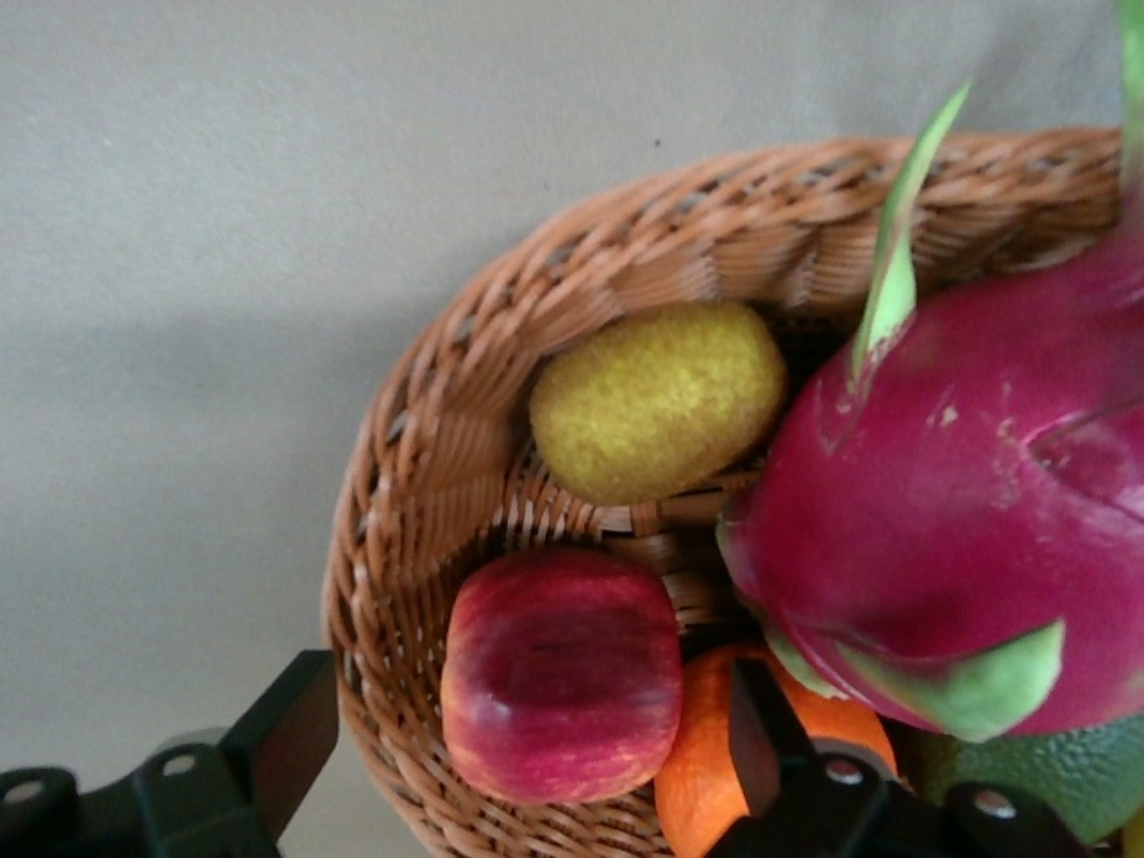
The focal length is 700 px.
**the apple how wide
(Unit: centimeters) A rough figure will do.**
about 6 cm

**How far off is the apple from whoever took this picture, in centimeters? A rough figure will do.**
about 17 cm

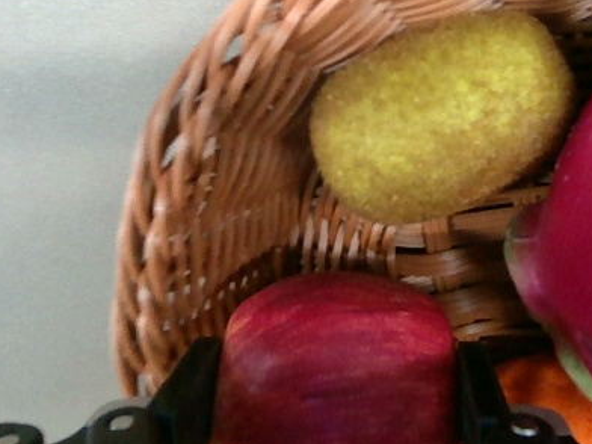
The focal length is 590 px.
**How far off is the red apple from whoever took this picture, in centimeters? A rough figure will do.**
about 13 cm

